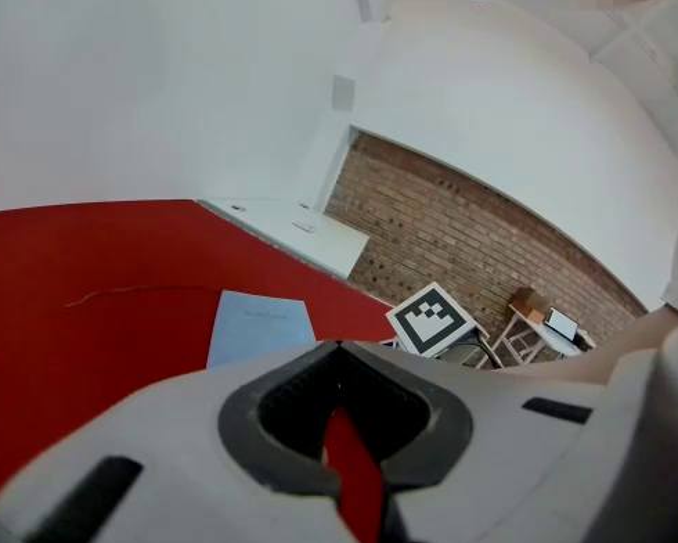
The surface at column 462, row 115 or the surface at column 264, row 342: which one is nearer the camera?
The surface at column 264, row 342.

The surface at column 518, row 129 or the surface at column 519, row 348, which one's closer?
The surface at column 518, row 129.

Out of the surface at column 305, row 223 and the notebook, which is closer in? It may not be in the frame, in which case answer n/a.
The notebook.

